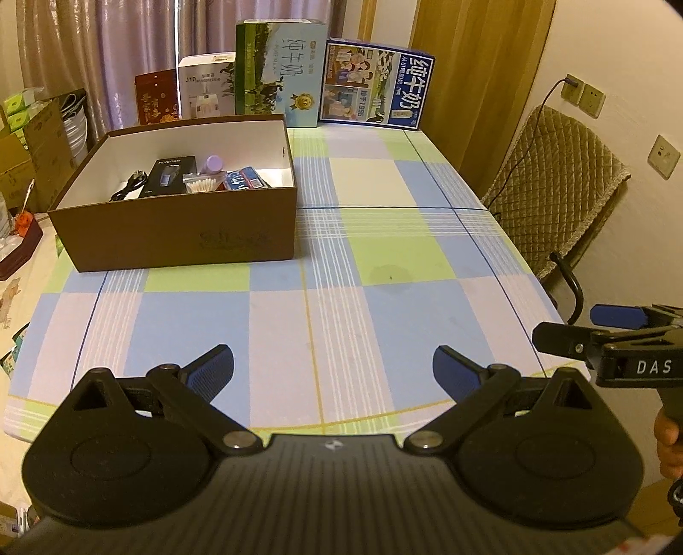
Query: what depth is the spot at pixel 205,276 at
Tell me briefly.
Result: Looking through the camera, the spot at pixel 205,276 is about 39.4 centimeters away.
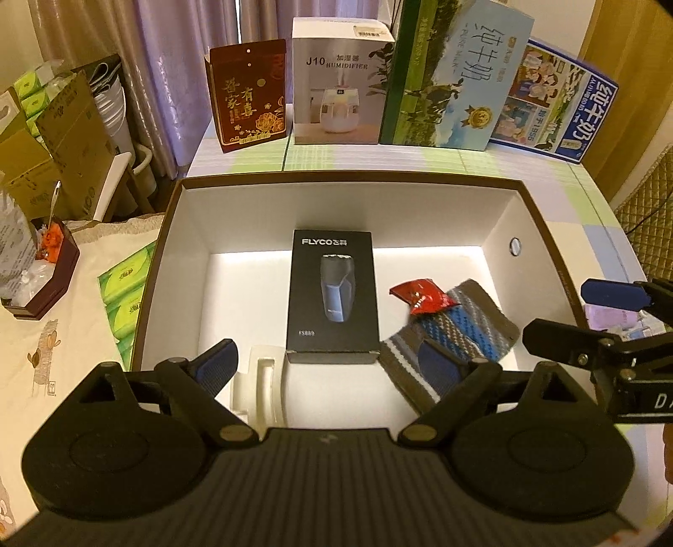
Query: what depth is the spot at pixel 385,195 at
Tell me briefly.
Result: Looking through the camera, the spot at pixel 385,195 is about 28.3 centimeters away.
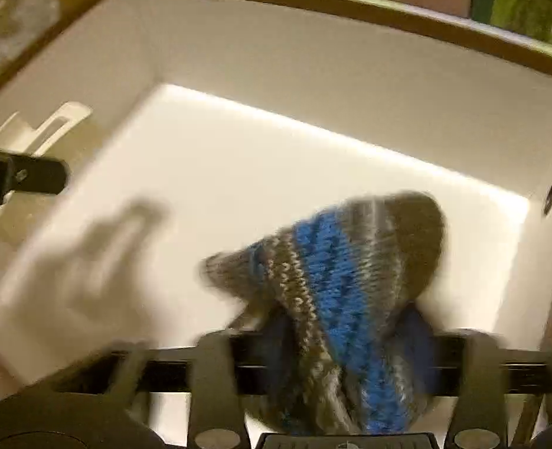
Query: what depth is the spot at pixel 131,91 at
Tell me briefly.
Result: Looking through the camera, the spot at pixel 131,91 is about 36.5 centimeters away.
